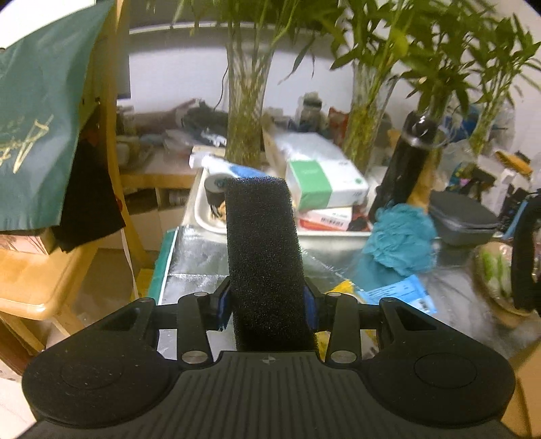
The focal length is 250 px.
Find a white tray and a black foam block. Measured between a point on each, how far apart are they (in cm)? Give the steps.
White tray: pixel (203, 216), depth ≈ 41.4 cm
Black foam block: pixel (261, 250), depth ≈ 12.8 cm
Difference in the image plane ≈ 10.9 cm
Depth difference = 41.4 - 12.8 = 28.6 cm
Total distance = sqrt(difference in the image plane^2 + depth difference^2) = sqrt(10.9^2 + 28.6^2) = 30.6 cm
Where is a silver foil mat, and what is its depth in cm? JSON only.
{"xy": [203, 266], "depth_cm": 35.3}
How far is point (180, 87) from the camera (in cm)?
85.4
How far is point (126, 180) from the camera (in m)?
0.674
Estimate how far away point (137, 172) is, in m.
0.674
